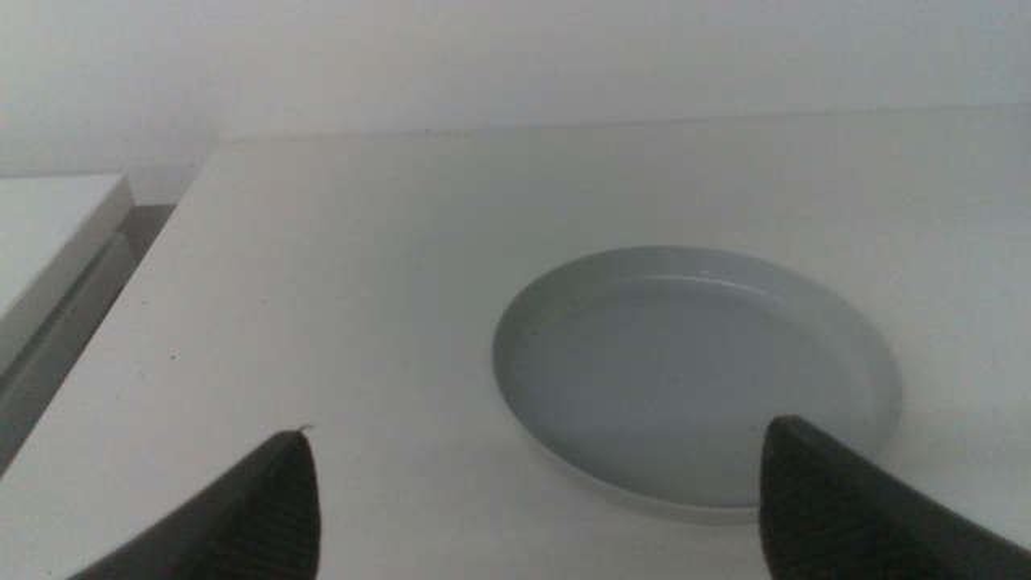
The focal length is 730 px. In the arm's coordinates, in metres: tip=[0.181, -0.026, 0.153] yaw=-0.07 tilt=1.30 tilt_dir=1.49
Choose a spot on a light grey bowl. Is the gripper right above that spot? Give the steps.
Light grey bowl: pixel (667, 343)
Spot straight below the gripper: below the picture
Gap right in the picture ≈ 0.078 m
Gap up in the picture ≈ 0.206 m
Picture right, in the arm's axes = (cos(yaw), sin(yaw)) = (cos(-0.07), sin(-0.07)) = (0.998, -0.070)
Picture up, in the arm's axes = (-sin(yaw), cos(yaw)) = (0.070, 0.998)
Move = gap right × picture right + gap up × picture up = 0.078 × (0.998, -0.070) + 0.206 × (0.070, 0.998) = (0.092, 0.200) m
Goal = tip + move = (0.181, -0.026) + (0.092, 0.200) = (0.273, 0.174) m
Distance to move = √(0.092² + 0.200²) = 0.220 m
Lined up (within 0.02 m)? 0.220 ≥ 0.02, so no
